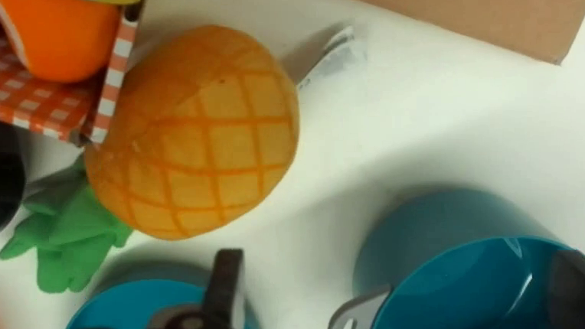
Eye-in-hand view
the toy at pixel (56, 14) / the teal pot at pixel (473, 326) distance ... 10.5 inches
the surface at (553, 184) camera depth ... 12.1 inches
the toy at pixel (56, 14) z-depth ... 7.4 inches
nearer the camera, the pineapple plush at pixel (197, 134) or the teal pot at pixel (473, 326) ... the pineapple plush
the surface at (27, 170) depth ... 11.6 inches
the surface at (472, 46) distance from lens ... 11.2 inches
